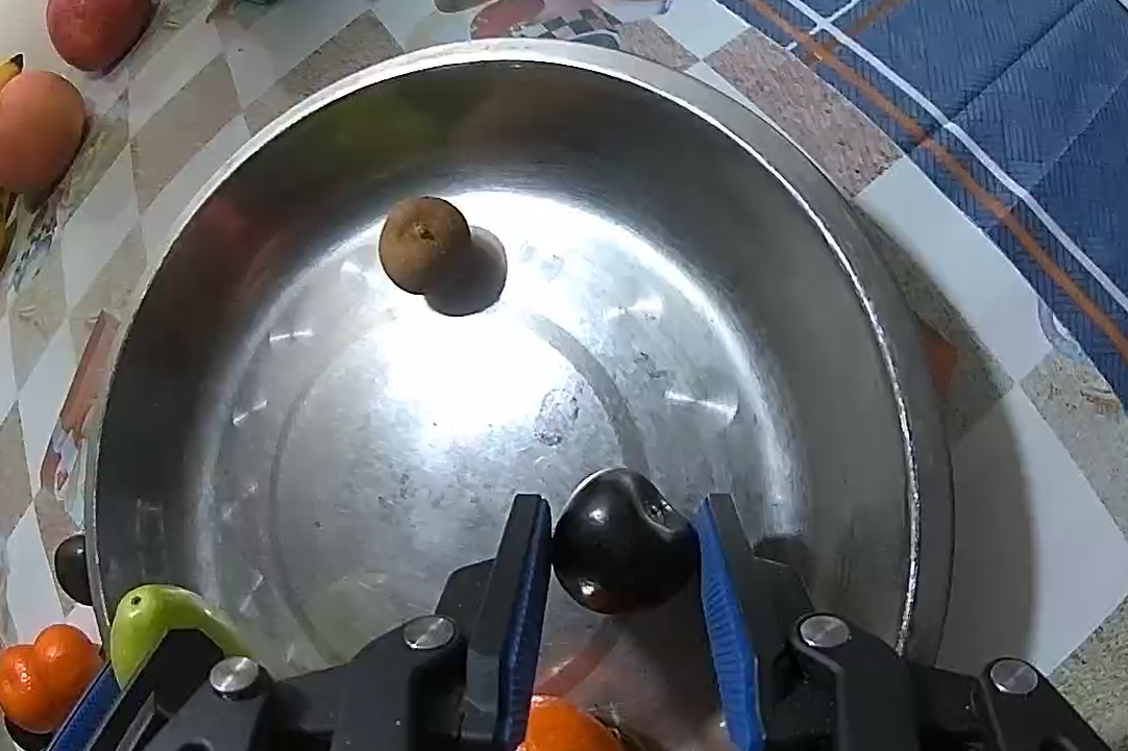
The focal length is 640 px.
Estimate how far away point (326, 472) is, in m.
0.165
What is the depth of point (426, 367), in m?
0.165
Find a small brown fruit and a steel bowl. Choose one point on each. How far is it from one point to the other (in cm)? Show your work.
Small brown fruit: at (424, 232), depth ≈ 15.1 cm
Steel bowl: at (315, 440), depth ≈ 16.8 cm
Offset across the image ≈ 6.7 cm
Depth offset = 16.8 - 15.1 = 1.7 cm
Straight-line distance = √(offset across the image² + depth offset²) = √(6.7² + 1.7²) = 6.9 cm
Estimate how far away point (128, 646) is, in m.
0.099
